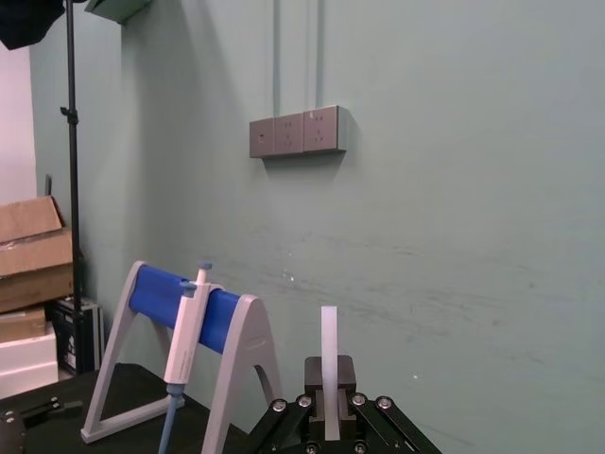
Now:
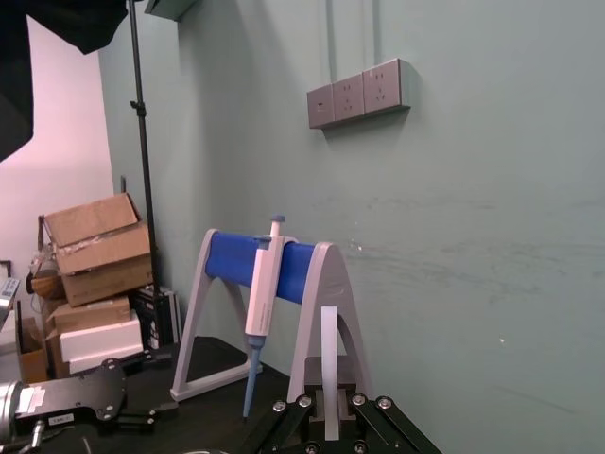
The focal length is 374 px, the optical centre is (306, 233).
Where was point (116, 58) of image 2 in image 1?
[50, 49]
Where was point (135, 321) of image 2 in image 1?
[51, 335]
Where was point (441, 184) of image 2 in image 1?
[370, 227]
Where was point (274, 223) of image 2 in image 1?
[201, 271]
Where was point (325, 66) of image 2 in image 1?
[269, 98]
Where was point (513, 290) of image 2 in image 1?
[427, 332]
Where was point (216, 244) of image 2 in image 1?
[143, 278]
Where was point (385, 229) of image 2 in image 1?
[316, 263]
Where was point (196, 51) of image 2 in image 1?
[139, 59]
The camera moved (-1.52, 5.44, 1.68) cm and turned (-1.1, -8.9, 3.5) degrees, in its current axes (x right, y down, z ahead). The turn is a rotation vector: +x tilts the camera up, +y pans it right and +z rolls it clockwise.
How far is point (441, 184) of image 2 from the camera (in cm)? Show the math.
Match in image 1: (370, 227)
Lens distortion: small
Without the rotation = (370, 227) rotated by (1.1, 8.9, -3.5) degrees = (431, 214)
Shift in y = 214 - 184 = 30 px
Pixels from centre = 214 - 233 = -19 px
Depth = (focal length · move down - pixels from centre · move ahead) / shift = (374 · 5.44 - (-19) · 1.68) / 30 = (2034.56 - (-31.92)) / 30 = 2066.48 / 30 = 68.9 cm
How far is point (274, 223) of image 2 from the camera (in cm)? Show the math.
Match in image 1: (201, 271)
Lens distortion: small
Without the rotation = (201, 271) rotated by (1.1, 8.9, -3.5) degrees = (264, 267)
Shift in y = 267 - 223 = 44 px
Pixels from centre = 267 - 233 = 34 px
Depth = (focal length · move down - pixels from centre · move ahead) / shift = (374 · 5.44 - 34 · 1.68) / 44 = (2034.56 - 57.12) / 44 = 1977.44 / 44 = 44.9 cm
